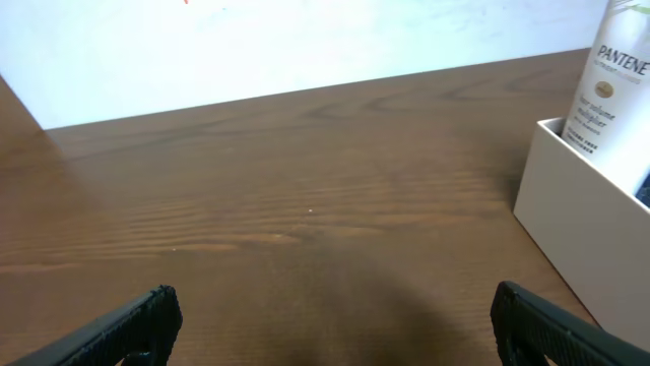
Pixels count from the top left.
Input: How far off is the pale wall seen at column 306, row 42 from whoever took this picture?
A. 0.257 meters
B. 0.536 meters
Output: B. 0.536 meters
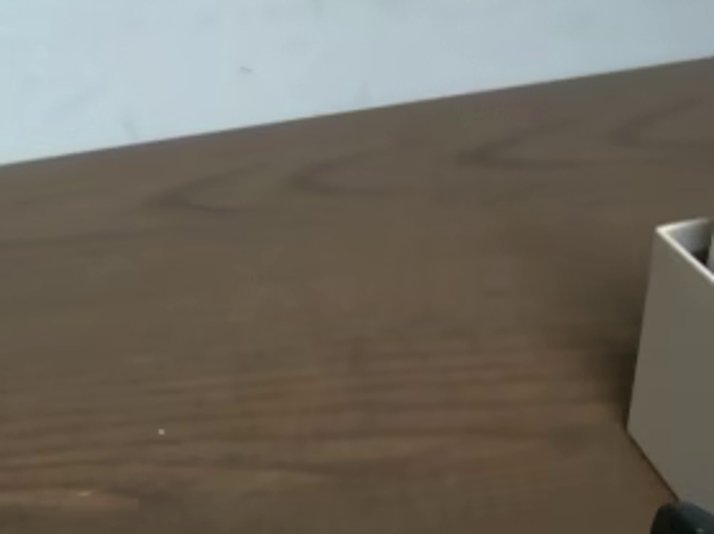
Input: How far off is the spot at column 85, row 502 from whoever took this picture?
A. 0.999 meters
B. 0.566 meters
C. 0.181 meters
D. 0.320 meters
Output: D. 0.320 meters
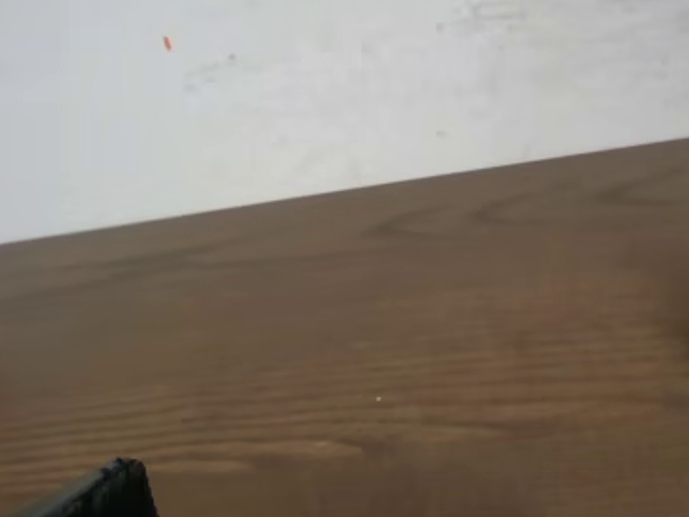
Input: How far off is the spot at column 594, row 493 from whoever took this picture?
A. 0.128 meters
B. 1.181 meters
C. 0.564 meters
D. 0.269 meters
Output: D. 0.269 meters
